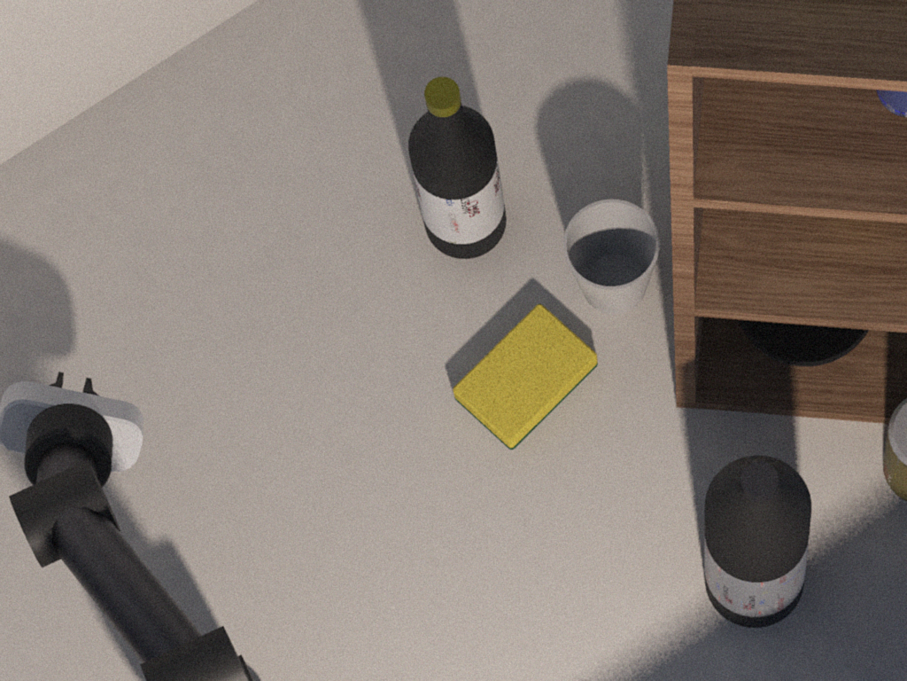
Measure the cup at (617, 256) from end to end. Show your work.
Real size ~ 10.2 cm
Endpoints: (591, 204), (639, 301)
Apparent size = sqrt((639 - 591)**2 + (301 - 204)**2) = 108 px
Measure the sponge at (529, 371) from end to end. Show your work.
Real size ~ 11.7 cm
Endpoints: (480, 421), (571, 330)
Apparent size = sqrt((571 - 480)**2 + (421 - 330)**2) = 129 px
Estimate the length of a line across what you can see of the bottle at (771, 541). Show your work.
Real size ~ 8.5 cm
Endpoints: (705, 541), (808, 541)
Apparent size = 808 - 705 = 103 px
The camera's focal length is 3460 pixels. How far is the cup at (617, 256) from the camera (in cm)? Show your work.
Depth = focal length * real size / apparent size = 3460 * 10.2 / 108 = 326.8 cm
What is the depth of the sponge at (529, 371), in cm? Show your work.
Depth = focal length * real size / apparent size = 3460 * 11.7 / 129 = 313.8 cm
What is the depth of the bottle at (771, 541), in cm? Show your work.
Depth = focal length * real size / apparent size = 3460 * 8.5 / 103 = 285.5 cm
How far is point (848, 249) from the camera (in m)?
2.868
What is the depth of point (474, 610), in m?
3.068
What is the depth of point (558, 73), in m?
3.230
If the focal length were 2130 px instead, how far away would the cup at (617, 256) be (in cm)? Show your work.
Depth = focal length * real size / apparent size = 2130 * 10.2 / 108 = 201.2 cm
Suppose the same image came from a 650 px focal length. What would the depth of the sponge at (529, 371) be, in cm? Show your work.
Depth = focal length * real size / apparent size = 650 * 11.7 / 129 = 59.0 cm
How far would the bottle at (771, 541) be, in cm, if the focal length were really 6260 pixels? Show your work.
Depth = focal length * real size / apparent size = 6260 * 8.5 / 103 = 516.6 cm
